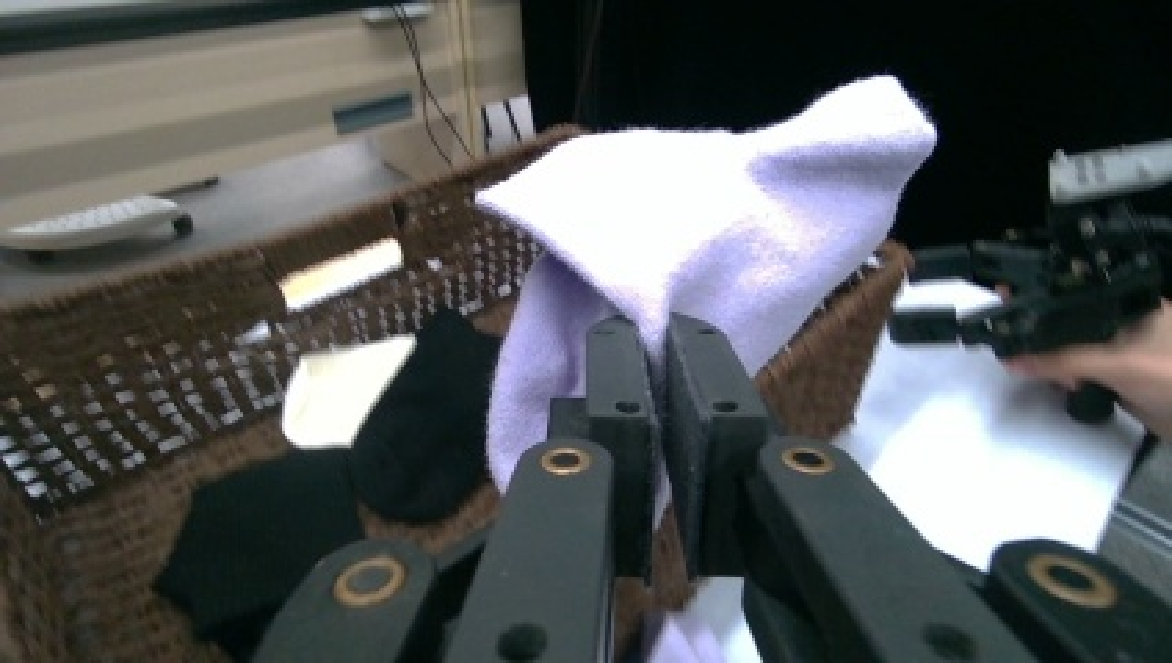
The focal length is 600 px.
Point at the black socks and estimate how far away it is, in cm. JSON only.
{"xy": [413, 415], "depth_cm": 33.3}
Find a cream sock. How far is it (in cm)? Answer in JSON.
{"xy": [341, 396], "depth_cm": 35.3}
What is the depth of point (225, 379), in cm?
34.2
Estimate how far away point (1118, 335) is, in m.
0.324
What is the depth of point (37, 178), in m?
1.167
